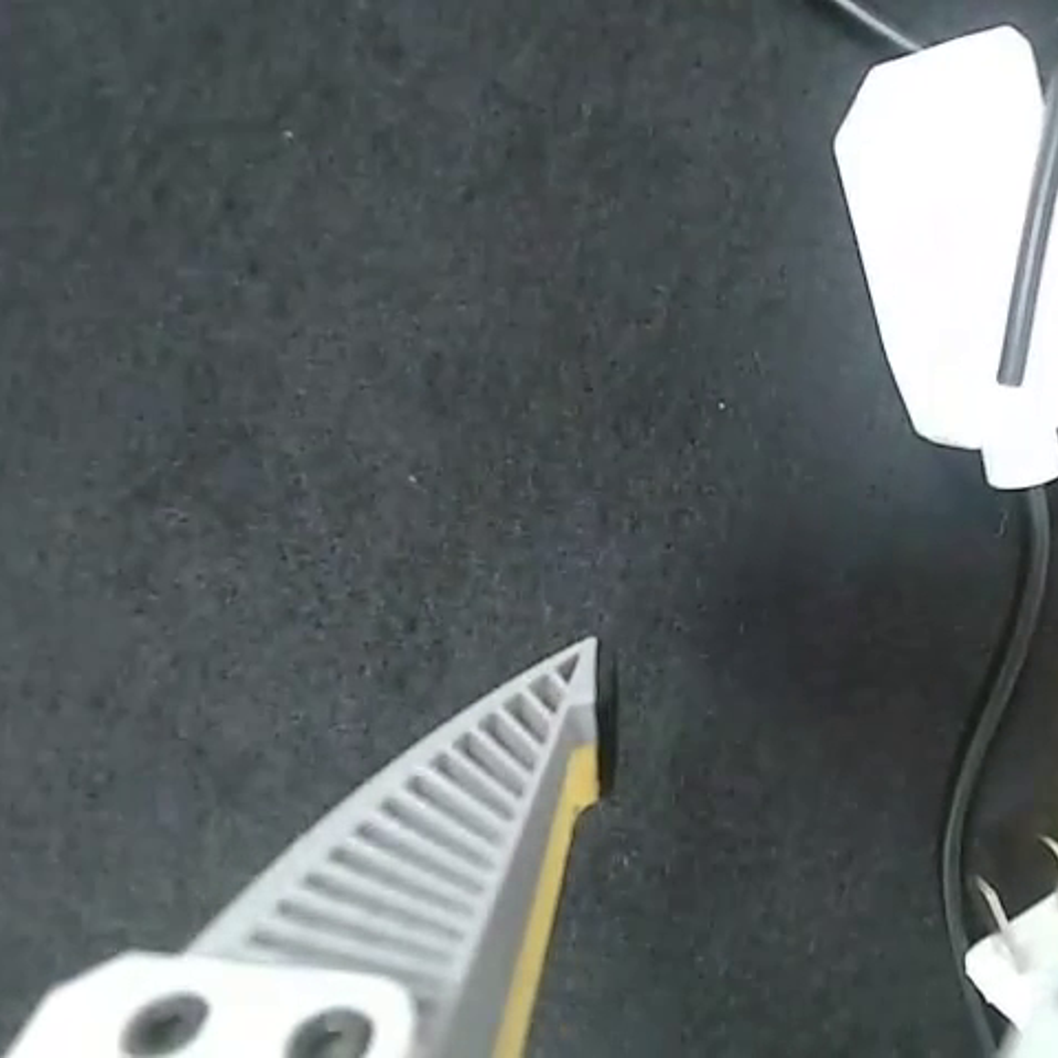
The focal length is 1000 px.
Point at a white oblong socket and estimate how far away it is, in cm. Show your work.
Location: (968, 245)
Edge pixels: (922, 50), (1021, 487)
Span in the image = sqrt((1021 - 922)**2 + (487 - 50)**2) = 448 px
True span ~ 5.7 cm
Distance = focal length * true span / span in the image = 1000 * 5.7 / 448 = 12.7 cm
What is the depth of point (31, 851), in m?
0.162
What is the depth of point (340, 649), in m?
0.157
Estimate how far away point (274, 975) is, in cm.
7.3
